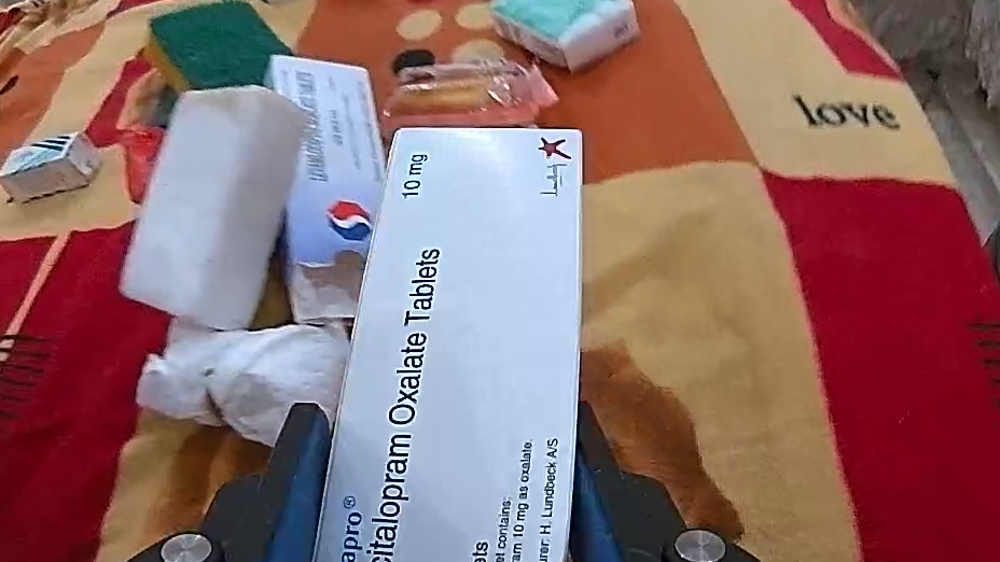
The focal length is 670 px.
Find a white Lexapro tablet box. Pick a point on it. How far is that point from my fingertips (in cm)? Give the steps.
Where the fingertips would meet: pixel (432, 439), depth ≈ 12.9 cm
White Lexapro tablet box: pixel (467, 393), depth ≈ 10.9 cm
Ahead = object depth - fingertip depth = 10.9 - 12.9 = -2.0 cm
Right of the fingertips ≈ 0.6 cm
Down from the fingertips ≈ -1.4 cm
Distance = √(ahead² + right² + down²) = √((-2.0)² + 0.6² + (-1.4)²) = 2.5 cm
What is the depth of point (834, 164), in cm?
25.3
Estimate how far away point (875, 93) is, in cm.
28.1
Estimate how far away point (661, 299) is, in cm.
22.7
